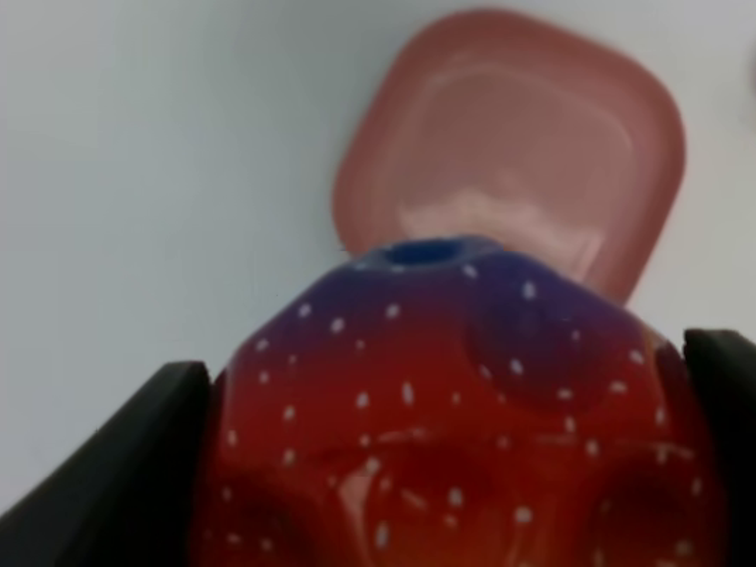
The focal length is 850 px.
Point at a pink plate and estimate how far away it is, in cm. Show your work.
Pixel: (525, 129)
Endpoints: (363, 119), (682, 178)
Size in the image = √((682 − 363)² + (178 − 119)²) = 324 px
Actual size ≈ 14.0 cm
Depth = focal length × actual size / size in the image = 850 × 14.0 / 324 = 36.7 cm
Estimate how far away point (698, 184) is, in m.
0.365
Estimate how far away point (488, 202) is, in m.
0.373
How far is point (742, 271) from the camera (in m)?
0.355
